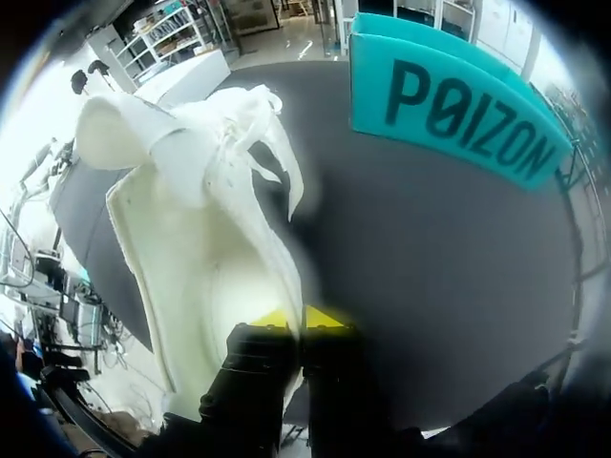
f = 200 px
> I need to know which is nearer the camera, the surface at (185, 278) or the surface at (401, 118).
The surface at (185, 278)
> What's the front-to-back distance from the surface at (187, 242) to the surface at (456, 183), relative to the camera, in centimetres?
7.6 cm
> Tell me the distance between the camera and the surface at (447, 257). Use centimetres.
18.7 cm
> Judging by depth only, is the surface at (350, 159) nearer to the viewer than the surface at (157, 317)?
No
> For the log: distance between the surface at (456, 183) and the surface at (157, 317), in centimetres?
38.4 cm
